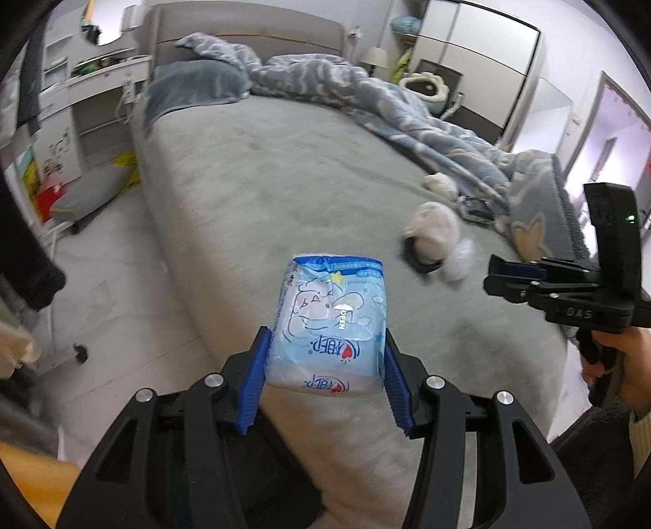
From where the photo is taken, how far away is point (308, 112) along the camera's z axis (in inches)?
28.30

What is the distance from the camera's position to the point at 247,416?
2.75 inches

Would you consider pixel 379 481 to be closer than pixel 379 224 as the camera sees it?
Yes

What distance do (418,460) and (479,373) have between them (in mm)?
103

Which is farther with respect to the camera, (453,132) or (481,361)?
(453,132)

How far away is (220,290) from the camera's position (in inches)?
10.08

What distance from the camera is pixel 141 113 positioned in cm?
63.3

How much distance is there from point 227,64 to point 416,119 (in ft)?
2.605

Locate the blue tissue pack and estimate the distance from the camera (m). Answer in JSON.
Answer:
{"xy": [331, 321], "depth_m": 0.111}

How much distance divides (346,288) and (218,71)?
3.372 ft

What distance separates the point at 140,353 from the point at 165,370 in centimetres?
9.4

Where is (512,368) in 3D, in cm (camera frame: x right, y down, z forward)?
(20.5, 10.8, 19.8)

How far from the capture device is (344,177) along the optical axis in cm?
39.8

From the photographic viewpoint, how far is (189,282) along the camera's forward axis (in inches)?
13.60

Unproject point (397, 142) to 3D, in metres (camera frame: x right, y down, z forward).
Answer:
(0.198, -0.340, 0.587)

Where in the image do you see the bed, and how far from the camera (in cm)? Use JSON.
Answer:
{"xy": [285, 171], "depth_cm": 37.6}

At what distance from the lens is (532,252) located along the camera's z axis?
0.323 meters

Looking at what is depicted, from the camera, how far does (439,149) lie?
530mm

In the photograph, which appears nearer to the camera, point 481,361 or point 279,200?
point 481,361
